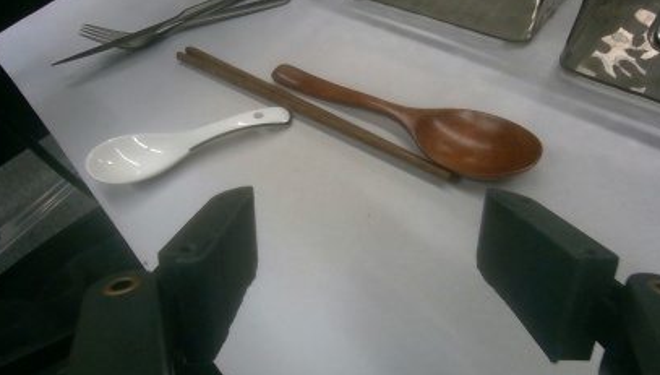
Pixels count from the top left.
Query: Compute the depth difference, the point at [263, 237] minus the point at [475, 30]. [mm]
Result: Roughly -36 millimetres
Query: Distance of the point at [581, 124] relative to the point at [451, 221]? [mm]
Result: Roughly 92 millimetres
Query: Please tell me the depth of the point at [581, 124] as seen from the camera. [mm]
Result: Roughly 188 millimetres
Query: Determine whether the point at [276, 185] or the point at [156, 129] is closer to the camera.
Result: The point at [276, 185]
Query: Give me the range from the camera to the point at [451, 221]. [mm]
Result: Roughly 178 millimetres
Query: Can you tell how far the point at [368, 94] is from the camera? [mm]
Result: Roughly 235 millimetres
